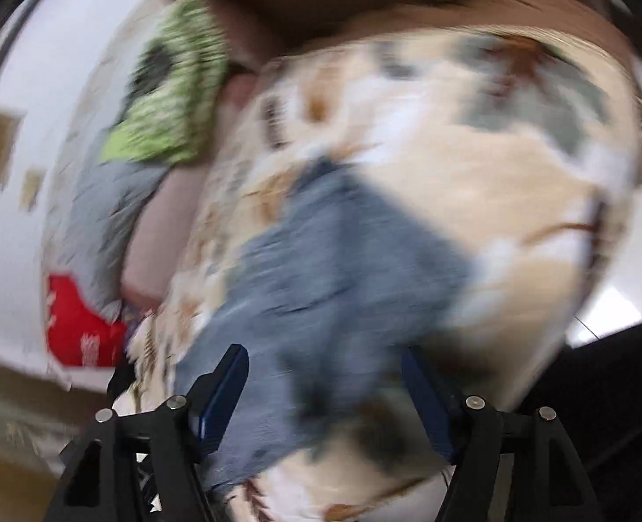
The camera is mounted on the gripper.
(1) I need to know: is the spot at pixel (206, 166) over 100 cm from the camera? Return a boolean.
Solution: false
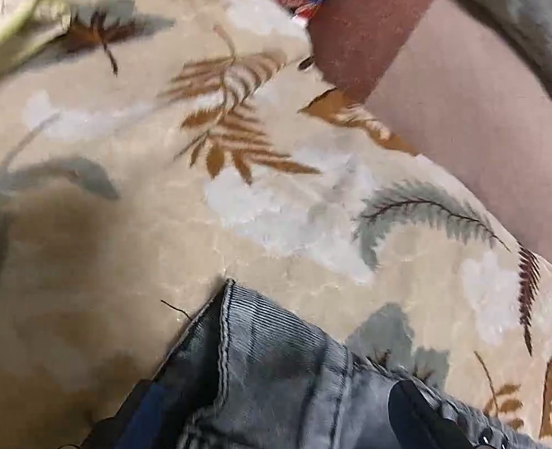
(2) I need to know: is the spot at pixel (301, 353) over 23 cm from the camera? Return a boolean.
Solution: false
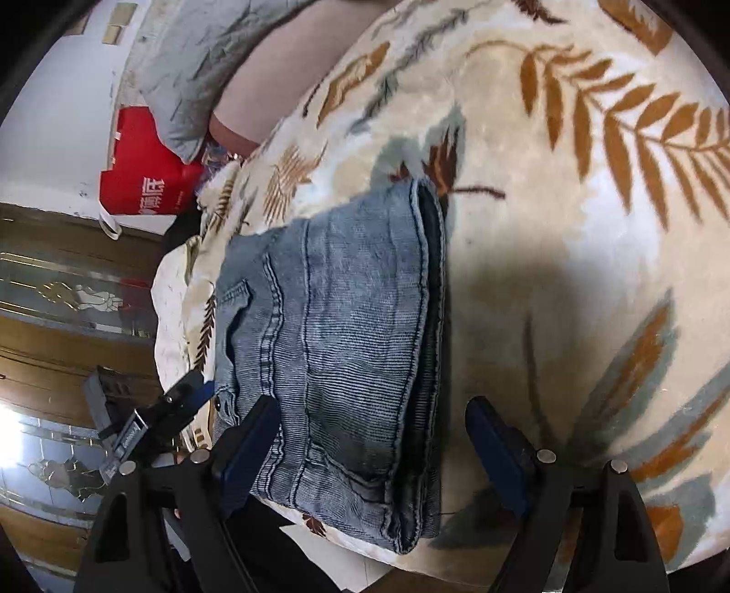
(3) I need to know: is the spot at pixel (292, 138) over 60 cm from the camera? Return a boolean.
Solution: false
